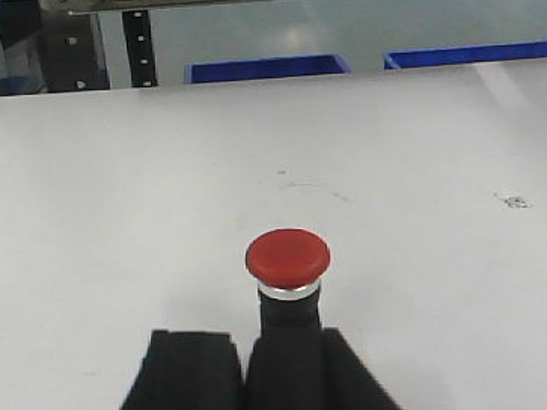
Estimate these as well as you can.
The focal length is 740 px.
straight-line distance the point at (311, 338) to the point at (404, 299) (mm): 317
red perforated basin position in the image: No red perforated basin in view
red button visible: Yes
